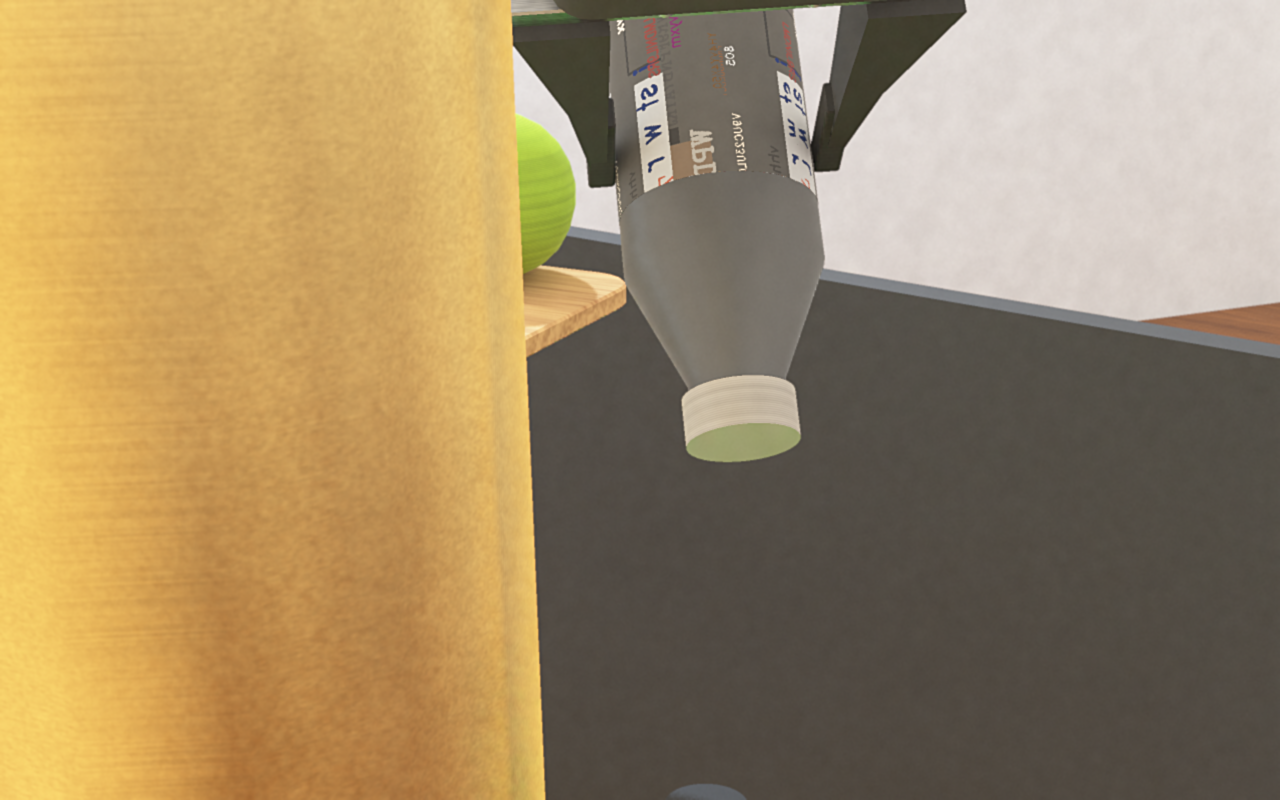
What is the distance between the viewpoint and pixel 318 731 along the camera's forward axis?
231 mm

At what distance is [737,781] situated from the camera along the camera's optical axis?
3.695ft

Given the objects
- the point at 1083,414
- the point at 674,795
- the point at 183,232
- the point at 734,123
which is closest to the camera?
the point at 183,232

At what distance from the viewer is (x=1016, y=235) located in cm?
450.5

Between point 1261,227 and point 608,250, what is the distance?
3984 millimetres

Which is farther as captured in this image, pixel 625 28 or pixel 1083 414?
pixel 1083 414

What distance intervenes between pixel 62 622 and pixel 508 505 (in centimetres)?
5.6

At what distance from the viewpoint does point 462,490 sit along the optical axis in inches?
9.33

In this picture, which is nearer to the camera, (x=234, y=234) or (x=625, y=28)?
(x=234, y=234)

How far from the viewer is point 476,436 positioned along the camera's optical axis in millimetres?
237

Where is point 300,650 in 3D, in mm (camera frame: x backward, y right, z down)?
(-227, -38, 28)

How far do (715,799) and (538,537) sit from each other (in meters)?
0.446

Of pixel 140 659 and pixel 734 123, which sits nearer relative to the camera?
pixel 140 659

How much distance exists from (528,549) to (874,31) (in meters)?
0.248

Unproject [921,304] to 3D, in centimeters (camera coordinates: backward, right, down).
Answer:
(-98.1, 13.5, -4.6)

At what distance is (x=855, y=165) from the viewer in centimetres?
429.1

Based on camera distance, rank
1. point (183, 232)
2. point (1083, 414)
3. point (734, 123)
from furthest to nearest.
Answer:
point (1083, 414) → point (734, 123) → point (183, 232)

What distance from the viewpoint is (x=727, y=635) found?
3.624ft

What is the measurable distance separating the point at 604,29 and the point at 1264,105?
176.79 inches

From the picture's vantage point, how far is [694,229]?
0.526 meters

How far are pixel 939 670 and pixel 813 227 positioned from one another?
530 mm

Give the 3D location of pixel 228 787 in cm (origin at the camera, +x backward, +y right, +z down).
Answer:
(-22.9, -4.6, 4.4)

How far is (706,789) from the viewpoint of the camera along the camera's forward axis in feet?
2.443
